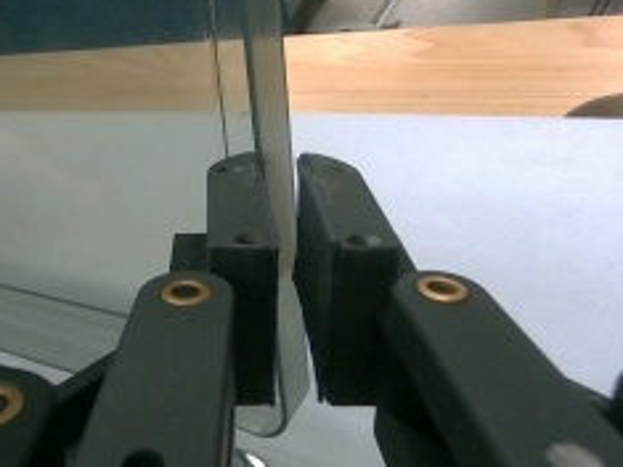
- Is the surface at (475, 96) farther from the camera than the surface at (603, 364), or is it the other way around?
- the surface at (475, 96)
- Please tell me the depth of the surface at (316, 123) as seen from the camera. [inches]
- 9.8 in
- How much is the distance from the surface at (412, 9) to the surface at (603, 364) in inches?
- 66.3 in
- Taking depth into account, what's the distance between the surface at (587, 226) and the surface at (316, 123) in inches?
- 4.5 in
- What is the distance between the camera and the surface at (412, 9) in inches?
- 66.2 in
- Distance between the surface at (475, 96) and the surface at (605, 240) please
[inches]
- 4.4 in
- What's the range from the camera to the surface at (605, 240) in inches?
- 7.0 in
